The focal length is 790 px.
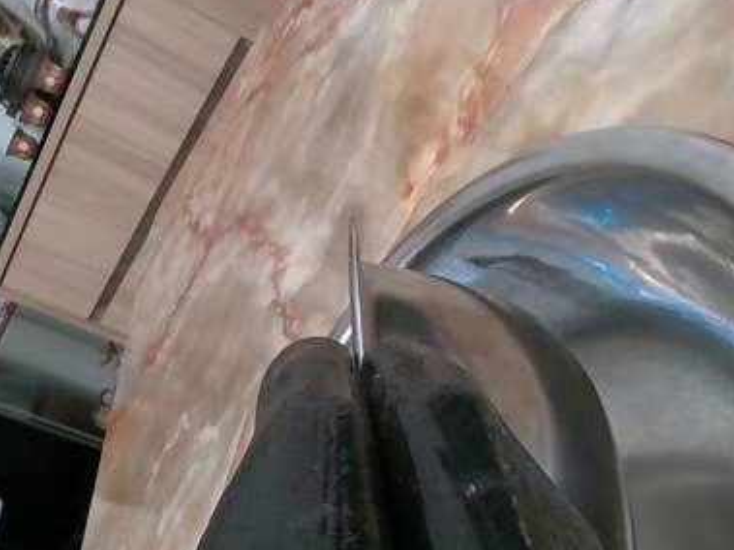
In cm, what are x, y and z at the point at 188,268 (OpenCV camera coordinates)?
(-15.9, -0.6, 68.6)

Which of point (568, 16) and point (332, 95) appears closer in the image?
point (568, 16)

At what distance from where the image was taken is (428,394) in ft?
0.246

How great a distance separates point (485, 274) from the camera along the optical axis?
0.188 m

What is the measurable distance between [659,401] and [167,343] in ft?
1.712

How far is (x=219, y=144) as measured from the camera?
31.79 inches

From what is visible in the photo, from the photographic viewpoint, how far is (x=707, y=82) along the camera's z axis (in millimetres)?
217

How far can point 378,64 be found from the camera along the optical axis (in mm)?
467

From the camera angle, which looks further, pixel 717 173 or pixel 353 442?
pixel 717 173

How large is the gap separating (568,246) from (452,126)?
176 mm

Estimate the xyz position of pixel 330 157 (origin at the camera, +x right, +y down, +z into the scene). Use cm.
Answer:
(-2.3, -7.0, 47.3)

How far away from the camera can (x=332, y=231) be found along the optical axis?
0.415m

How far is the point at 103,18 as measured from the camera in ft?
3.372

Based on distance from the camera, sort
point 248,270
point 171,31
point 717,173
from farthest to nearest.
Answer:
point 171,31, point 248,270, point 717,173

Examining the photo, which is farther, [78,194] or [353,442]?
[78,194]

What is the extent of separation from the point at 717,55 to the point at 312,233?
0.257m

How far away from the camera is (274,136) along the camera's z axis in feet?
2.010

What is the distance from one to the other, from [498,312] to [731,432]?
0.050 meters

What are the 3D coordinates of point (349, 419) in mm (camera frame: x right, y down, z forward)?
(-2, 14, 73)

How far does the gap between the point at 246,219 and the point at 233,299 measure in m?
0.077

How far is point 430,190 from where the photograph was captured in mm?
333

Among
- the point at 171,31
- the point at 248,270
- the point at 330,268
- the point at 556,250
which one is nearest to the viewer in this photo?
the point at 556,250

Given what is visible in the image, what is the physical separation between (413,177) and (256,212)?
0.234 m
